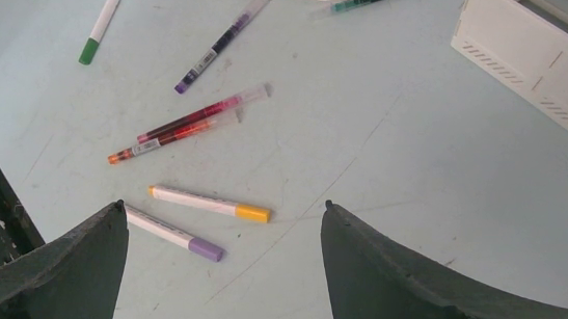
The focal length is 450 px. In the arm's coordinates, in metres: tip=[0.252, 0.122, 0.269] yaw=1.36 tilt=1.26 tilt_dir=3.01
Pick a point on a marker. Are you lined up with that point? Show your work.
Marker: pixel (247, 212)
Going straight down, the gripper lands at: (301, 283)
Gap right in the image ≈ -0.043 m
Gap up in the image ≈ 0.063 m
Image right, in the arm's axes = (cos(yaw), sin(yaw)) = (cos(1.36), sin(1.36)) = (0.209, 0.978)
Image up, in the arm's axes = (-sin(yaw), cos(yaw)) = (-0.978, 0.209)
Move = gap right · image right + gap up · image up = -0.043 · (0.209, 0.978) + 0.063 · (-0.978, 0.209) = (-0.071, -0.029) m
New position = tip + move = (0.252, 0.122) + (-0.071, -0.029) = (0.181, 0.093) m
Length of the move = √((-0.071)² + (-0.029)²) = 0.077 m
Lined up (within 0.02 m)? 0.077 ≥ 0.02, so no
